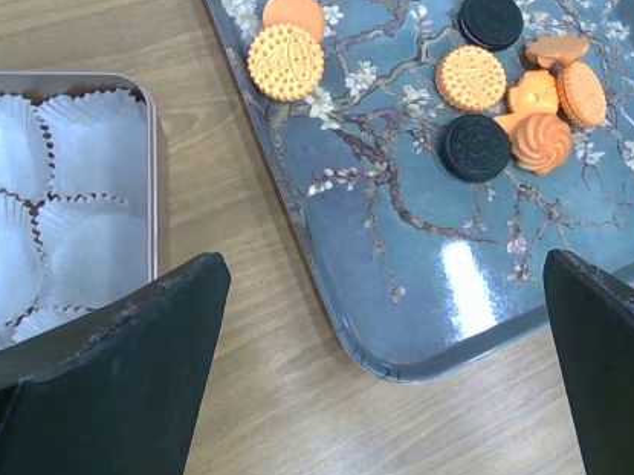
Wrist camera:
Poking the black cookie at x=474, y=145 so it moves toward the image's vertical centre line: right or left side?
Right.
If the robot was trying to centre the blue blossom-patterned tray at x=423, y=258, did its aim overshoot to the right?
No.
